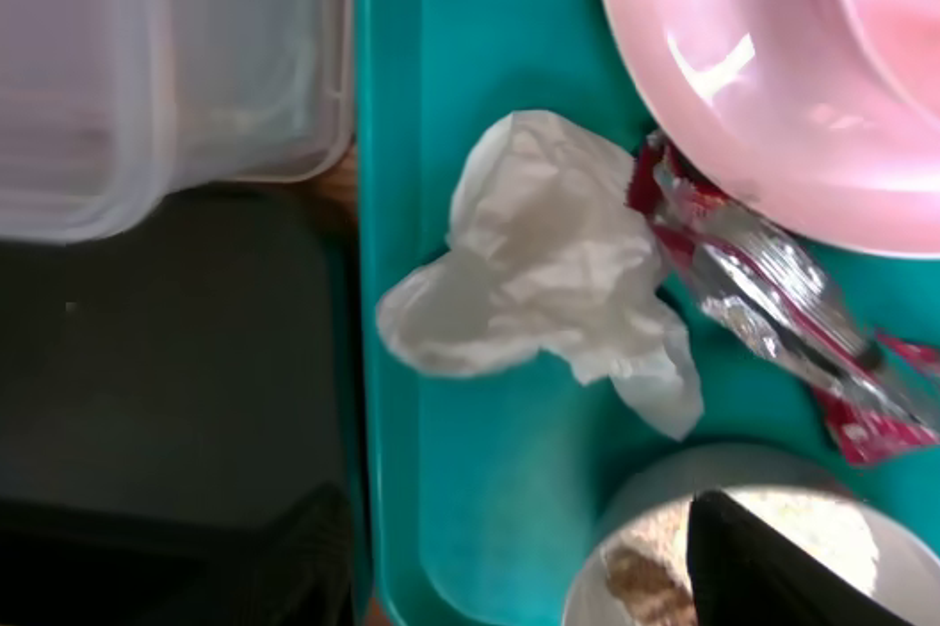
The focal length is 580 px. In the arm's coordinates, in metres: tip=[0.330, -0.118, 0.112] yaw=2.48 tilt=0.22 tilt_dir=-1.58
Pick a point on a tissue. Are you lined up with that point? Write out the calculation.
Tissue: at (540, 281)
Spot straight below the gripper: (553, 364)
Error right in the image ≈ -0.004 m
Error up in the image ≈ 0.025 m
Image right, in the arm's axes = (cos(yaw), sin(yaw)) = (cos(2.48), sin(2.48)) = (-0.789, 0.614)
Image up, in the arm's axes = (-sin(yaw), cos(yaw)) = (-0.614, -0.789)
Move = error right * image right + error up * image up = -0.004 * (-0.789, 0.614) + 0.025 * (-0.614, -0.789) = (-0.012, -0.022) m
New position = tip + move = (0.330, -0.118) + (-0.012, -0.022) = (0.318, -0.140) m
Length of the move = sqrt((-0.012)^2 + (-0.022)^2) = 0.025 m
Lined up (within 0.02 m)? 0.025 >= 0.02, so no
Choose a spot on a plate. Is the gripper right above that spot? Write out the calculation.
Plate: at (734, 141)
Spot straight below the gripper: (553, 364)
Error right in the image ≈ 0.048 m
Error up in the image ≈ 0.060 m
Image right, in the arm's axes = (cos(yaw), sin(yaw)) = (cos(2.48), sin(2.48)) = (-0.789, 0.614)
Image up, in the arm's axes = (-sin(yaw), cos(yaw)) = (-0.614, -0.789)
Move = error right * image right + error up * image up = 0.048 * (-0.789, 0.614) + 0.060 * (-0.614, -0.789) = (-0.075, -0.018) m
New position = tip + move = (0.330, -0.118) + (-0.075, -0.018) = (0.255, -0.136) m
Length of the move = sqrt((-0.075)^2 + (-0.018)^2) = 0.077 m
Lined up (within 0.02 m)? 0.077 >= 0.02, so no
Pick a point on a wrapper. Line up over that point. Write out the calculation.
Wrapper: at (807, 337)
Spot straight below the gripper: (553, 364)
Error right in the image ≈ 0.062 m
Error up in the image ≈ 0.015 m
Image right, in the arm's axes = (cos(yaw), sin(yaw)) = (cos(2.48), sin(2.48)) = (-0.789, 0.614)
Image up, in the arm's axes = (-sin(yaw), cos(yaw)) = (-0.614, -0.789)
Move = error right * image right + error up * image up = 0.062 * (-0.789, 0.614) + 0.015 * (-0.614, -0.789) = (-0.058, 0.026) m
New position = tip + move = (0.330, -0.118) + (-0.058, 0.026) = (0.272, -0.092) m
Length of the move = sqrt((-0.058)^2 + 0.026^2) = 0.064 m
Lined up before moving (within 0.02 m)? 0.064 >= 0.02, so no
